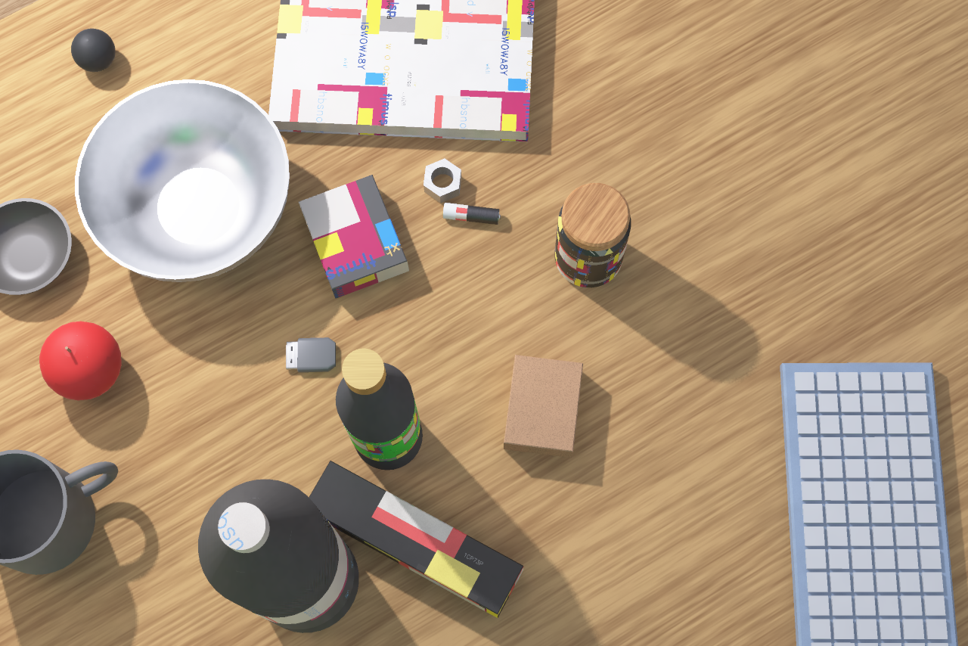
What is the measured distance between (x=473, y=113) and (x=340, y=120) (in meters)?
0.121

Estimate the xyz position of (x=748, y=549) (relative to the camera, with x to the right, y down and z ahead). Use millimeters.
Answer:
(223, 191, 1192)

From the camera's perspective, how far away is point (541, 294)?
4.128 ft

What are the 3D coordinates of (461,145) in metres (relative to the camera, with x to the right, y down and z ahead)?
(-0.021, -0.163, 1.300)

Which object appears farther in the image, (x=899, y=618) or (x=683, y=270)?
(x=683, y=270)

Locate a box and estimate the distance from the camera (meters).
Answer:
(416, 539), 1.162 meters

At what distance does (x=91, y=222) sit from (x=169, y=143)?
0.376 ft

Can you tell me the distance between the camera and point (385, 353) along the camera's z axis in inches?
48.99

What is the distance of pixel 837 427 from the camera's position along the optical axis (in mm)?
1204

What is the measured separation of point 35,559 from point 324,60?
510mm

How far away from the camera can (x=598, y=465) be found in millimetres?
1214

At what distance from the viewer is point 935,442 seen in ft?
3.943

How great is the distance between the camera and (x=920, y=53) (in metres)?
1.321

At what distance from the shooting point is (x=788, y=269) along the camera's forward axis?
126.2cm

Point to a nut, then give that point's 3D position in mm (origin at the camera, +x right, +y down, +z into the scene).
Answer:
(438,170), at (-42, -138, 1282)

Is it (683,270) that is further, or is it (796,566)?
(683,270)

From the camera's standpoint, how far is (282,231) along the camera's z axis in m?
1.278

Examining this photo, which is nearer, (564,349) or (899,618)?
(899,618)

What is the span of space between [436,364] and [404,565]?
0.585 feet
